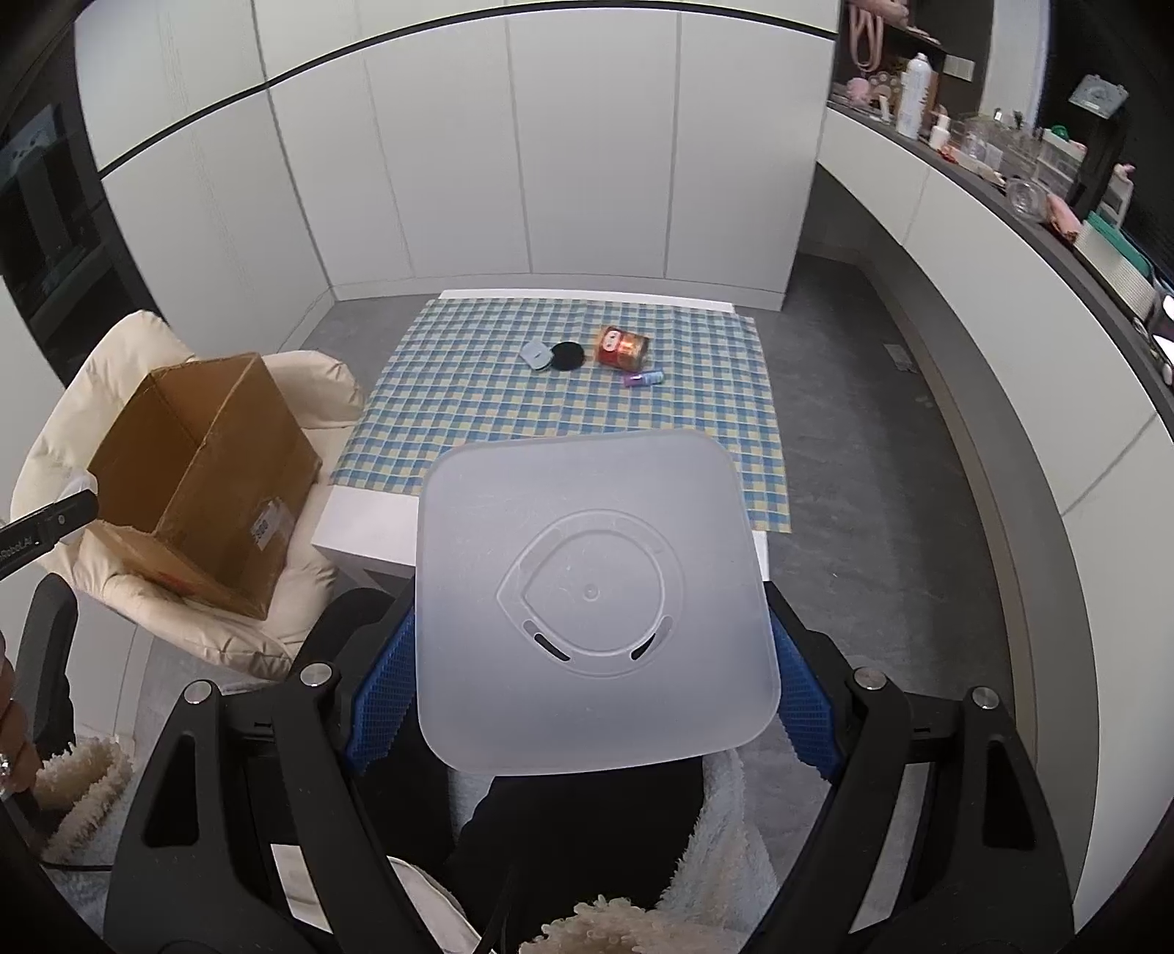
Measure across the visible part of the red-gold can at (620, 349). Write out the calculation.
True size ~ 7.3 cm
Endpoints: (596, 342), (646, 357)
Size in pixels = sqrt((646 - 596)**2 + (357 - 342)**2) = 52 px
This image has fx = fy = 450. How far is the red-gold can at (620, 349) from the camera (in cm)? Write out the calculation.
Depth = focal length * true size / size in pixels = 450 * 7.3 / 52 = 63.2 cm
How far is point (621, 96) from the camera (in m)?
0.972
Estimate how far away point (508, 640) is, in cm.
9.3
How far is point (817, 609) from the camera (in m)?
0.874
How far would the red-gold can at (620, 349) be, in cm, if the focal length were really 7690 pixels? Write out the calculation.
Depth = focal length * true size / size in pixels = 7690 * 7.3 / 52 = 1079.6 cm
